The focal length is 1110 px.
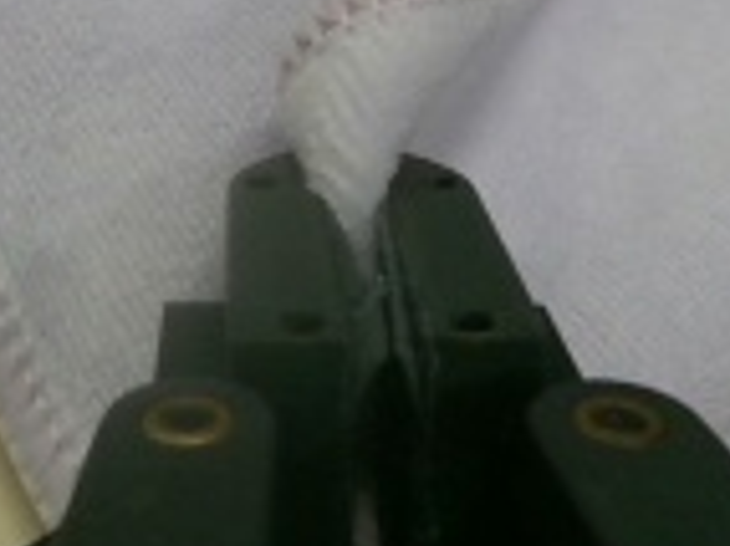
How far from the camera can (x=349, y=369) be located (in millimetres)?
83

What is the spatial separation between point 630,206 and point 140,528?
0.098 m

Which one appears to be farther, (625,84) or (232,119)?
(625,84)

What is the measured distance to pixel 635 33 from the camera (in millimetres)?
166

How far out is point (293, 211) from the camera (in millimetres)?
97

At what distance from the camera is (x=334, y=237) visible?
9.6 centimetres

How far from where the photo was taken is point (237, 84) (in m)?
0.125

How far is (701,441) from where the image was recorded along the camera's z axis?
0.072m

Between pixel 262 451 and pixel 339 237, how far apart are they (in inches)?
1.27

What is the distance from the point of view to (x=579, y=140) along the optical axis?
149 millimetres

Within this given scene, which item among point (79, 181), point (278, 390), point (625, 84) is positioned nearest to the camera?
point (278, 390)

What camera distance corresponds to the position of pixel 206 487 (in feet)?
0.215

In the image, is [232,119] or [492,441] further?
[232,119]

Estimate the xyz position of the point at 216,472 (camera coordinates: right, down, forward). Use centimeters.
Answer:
(-0.9, 1.2, 6.7)

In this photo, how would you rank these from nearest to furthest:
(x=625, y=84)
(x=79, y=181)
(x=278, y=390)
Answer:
1. (x=278, y=390)
2. (x=79, y=181)
3. (x=625, y=84)

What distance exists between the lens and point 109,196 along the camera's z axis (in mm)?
110

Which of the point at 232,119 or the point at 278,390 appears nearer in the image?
the point at 278,390

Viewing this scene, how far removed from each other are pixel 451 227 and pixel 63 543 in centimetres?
4.6

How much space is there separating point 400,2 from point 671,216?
0.045 metres

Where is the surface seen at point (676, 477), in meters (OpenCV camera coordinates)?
(0.018, 0.012, 0.068)

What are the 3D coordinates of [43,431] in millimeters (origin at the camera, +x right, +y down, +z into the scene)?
(-27, 13, 90)

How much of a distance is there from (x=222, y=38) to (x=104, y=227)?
0.032 metres
